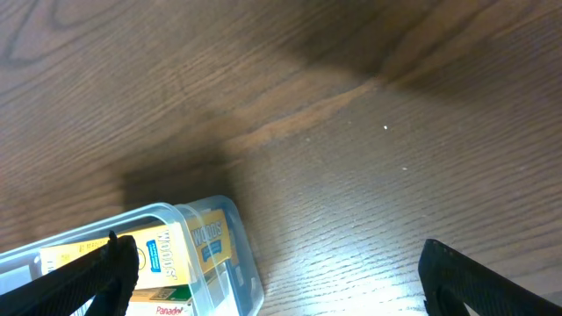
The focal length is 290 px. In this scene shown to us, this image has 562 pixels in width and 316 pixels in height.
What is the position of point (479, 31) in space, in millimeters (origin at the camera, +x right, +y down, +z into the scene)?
(144, -90, 202)

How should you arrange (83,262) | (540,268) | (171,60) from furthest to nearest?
1. (171,60)
2. (540,268)
3. (83,262)

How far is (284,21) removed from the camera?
9.59 inches

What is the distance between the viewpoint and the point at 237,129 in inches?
10.33

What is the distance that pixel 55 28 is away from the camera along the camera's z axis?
0.323 m

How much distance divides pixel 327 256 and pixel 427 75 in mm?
166

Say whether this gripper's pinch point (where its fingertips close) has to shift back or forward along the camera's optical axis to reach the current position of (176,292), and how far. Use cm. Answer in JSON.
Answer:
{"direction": "forward", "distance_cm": 10.3}

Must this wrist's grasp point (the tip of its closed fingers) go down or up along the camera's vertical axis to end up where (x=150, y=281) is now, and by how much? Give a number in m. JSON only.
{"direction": "down", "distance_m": 0.051}

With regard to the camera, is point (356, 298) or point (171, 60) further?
point (171, 60)

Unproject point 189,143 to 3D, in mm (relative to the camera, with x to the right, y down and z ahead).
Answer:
(-87, -13, 278)

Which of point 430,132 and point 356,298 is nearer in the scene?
point 430,132

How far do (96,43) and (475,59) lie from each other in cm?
35.9

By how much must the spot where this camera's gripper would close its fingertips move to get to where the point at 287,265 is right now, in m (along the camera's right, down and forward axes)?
(0.008, 0.063, 0.161)

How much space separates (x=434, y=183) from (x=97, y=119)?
337 mm

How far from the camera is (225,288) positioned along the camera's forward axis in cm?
21.8

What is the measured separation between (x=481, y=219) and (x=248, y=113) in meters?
0.202

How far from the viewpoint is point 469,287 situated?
72mm

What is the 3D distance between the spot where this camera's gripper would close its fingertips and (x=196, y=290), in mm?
118

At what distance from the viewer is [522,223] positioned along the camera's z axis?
201 mm

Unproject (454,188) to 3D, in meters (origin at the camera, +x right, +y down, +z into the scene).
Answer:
(0.132, 0.024, 0.212)

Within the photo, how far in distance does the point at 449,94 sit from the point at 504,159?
6.0 centimetres

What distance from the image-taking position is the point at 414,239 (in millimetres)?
223

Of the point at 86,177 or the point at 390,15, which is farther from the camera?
the point at 86,177

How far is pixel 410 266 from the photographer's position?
0.737ft

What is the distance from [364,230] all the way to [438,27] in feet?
0.542

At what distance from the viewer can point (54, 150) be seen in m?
0.334

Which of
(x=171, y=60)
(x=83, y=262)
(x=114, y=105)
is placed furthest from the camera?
(x=114, y=105)
